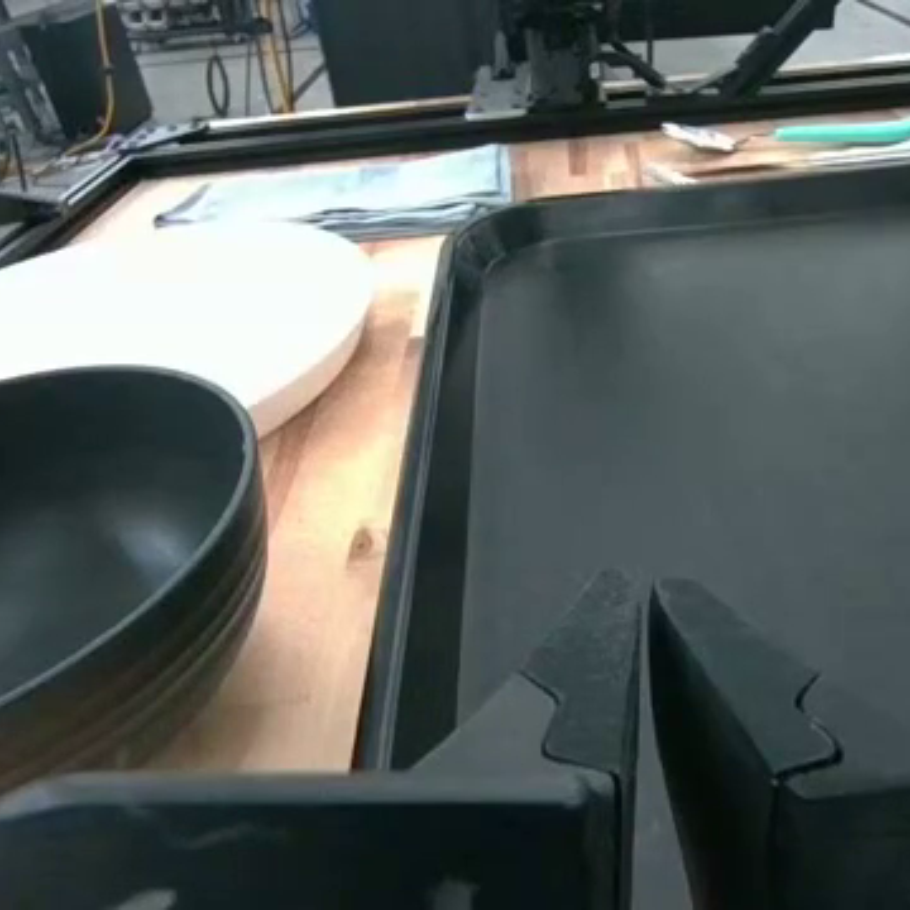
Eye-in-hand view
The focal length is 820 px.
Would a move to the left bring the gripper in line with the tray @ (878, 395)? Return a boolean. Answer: false
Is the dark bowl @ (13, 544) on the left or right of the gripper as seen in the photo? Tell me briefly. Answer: Left!
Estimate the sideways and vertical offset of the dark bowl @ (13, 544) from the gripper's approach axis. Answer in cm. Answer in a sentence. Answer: It's 19.1 centimeters to the left and 6.0 centimeters down.
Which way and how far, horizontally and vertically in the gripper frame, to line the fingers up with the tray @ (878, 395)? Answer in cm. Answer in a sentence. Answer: Aligning the claw with the tray @ (878, 395) in the gripper frame takes 12.2 centimeters to the right and 3.7 centimeters down.
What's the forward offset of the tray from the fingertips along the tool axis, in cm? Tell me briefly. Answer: Approx. 24.4 centimeters.
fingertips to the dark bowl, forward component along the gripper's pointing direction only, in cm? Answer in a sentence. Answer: It's 14.2 centimeters.
